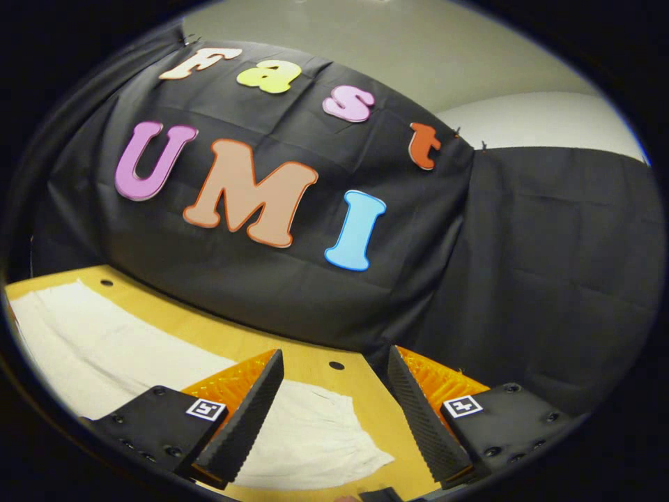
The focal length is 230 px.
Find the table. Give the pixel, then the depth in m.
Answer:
(300, 362), 0.588 m

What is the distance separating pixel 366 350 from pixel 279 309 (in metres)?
0.429

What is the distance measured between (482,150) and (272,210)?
1115mm

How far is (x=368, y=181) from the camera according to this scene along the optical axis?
73.1cm

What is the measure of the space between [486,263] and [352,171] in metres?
0.678

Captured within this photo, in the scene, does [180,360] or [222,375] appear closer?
[222,375]

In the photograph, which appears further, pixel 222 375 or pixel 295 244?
pixel 295 244

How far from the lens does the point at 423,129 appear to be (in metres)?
0.783

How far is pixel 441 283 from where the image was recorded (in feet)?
3.058

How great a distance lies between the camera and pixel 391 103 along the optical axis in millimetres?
715

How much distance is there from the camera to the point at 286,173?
621mm

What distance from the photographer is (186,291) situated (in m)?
0.590

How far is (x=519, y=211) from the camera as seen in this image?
677 millimetres

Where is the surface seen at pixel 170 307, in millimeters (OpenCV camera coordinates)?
(-541, 207, 567)

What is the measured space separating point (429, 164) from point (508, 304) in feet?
2.335

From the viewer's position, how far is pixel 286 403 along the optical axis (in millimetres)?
360

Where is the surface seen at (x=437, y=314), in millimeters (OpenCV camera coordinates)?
(463, 318, 886)

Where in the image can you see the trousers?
[97, 348]

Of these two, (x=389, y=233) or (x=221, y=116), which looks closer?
(x=221, y=116)
